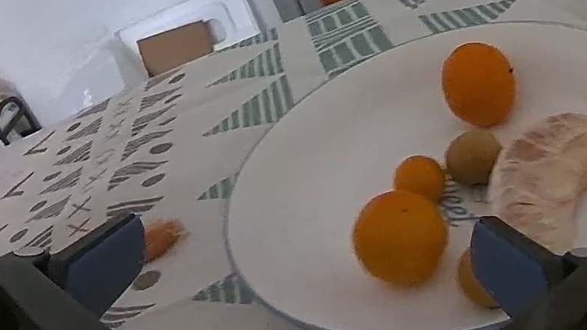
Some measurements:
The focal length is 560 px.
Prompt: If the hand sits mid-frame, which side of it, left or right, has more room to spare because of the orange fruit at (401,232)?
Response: left

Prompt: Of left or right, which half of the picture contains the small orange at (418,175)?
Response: right

